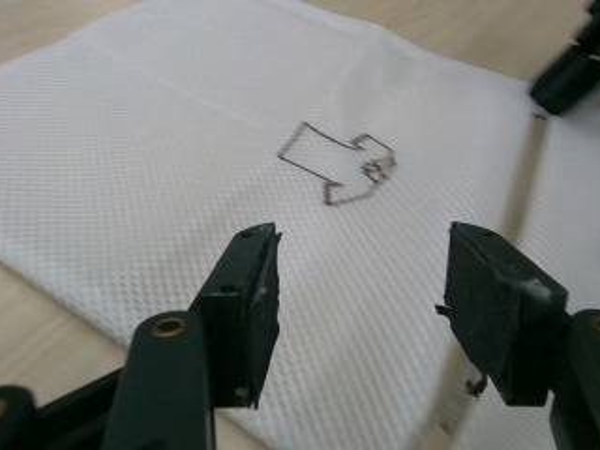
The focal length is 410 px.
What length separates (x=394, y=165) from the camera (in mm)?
241

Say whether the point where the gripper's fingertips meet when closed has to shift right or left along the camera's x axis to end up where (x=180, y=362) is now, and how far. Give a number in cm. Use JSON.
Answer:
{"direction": "left", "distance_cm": 3.6}

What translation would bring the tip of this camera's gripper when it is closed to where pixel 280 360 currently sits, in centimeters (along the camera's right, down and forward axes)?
(-2.6, 4.8, 5.4)

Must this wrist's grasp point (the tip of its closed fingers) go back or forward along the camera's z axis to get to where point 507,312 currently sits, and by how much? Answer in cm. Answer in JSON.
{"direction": "back", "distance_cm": 4.2}

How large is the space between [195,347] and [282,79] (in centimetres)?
25.5

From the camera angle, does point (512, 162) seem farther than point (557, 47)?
No

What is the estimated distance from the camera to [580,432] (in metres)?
0.060

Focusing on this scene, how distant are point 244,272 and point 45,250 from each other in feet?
0.514

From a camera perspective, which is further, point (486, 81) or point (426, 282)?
point (486, 81)

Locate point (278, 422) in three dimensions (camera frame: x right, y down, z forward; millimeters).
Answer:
(-8, 74, 152)

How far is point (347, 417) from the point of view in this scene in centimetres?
15.4

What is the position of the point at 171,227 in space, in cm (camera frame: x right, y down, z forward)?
(-6.3, 0.1, 20.6)

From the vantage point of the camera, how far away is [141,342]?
0.067 meters

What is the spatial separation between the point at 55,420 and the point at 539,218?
23.8 centimetres

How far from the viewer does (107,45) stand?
0.302m

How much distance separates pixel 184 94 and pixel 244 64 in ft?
0.175

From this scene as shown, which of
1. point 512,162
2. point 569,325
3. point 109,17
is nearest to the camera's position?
point 569,325

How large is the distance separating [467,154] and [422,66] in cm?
9.6

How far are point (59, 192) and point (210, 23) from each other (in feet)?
0.631

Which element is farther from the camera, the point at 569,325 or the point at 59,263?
the point at 59,263

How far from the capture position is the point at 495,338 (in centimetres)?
7.5

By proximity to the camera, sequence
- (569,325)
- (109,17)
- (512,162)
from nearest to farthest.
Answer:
(569,325), (512,162), (109,17)

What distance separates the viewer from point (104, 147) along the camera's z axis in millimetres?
238

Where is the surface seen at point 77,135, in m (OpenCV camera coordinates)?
(-0.127, -0.051, 0.243)

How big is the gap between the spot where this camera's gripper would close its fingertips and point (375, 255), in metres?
0.091

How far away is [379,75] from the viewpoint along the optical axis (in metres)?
0.293

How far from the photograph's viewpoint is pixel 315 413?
0.154 metres
